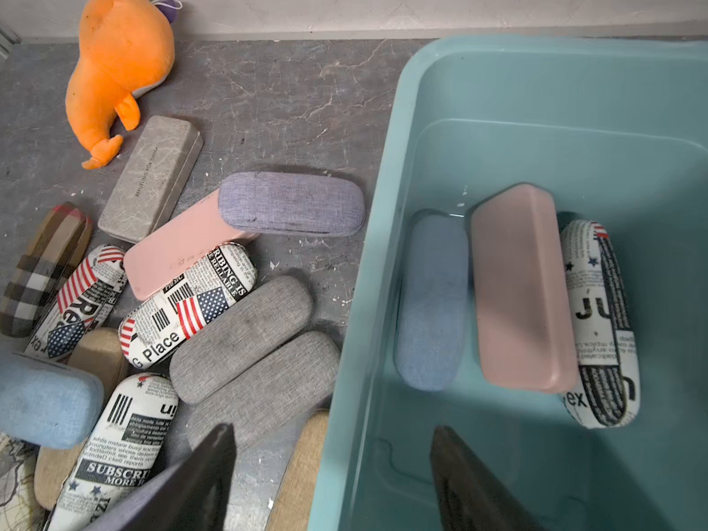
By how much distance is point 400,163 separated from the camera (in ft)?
0.577

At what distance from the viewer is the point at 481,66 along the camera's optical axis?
0.655 feet

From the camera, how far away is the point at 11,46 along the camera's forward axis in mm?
538

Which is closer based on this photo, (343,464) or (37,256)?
(343,464)

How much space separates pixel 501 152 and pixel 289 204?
0.653ft

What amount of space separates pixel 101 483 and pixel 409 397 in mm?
287

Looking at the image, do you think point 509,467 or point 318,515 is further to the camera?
point 509,467

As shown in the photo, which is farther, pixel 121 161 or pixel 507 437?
pixel 121 161

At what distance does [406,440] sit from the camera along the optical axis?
28.3 cm

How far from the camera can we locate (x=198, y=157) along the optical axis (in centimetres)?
40.6

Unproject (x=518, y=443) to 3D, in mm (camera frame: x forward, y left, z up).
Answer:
(276, -145, -147)

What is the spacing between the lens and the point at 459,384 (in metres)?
0.293

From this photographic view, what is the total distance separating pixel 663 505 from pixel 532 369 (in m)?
0.094

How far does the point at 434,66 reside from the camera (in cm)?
19.7

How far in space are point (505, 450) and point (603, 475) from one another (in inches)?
2.60

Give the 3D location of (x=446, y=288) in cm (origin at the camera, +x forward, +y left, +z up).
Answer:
(28.6, -8.4, -2.0)

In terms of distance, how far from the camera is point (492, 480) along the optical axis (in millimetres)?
71
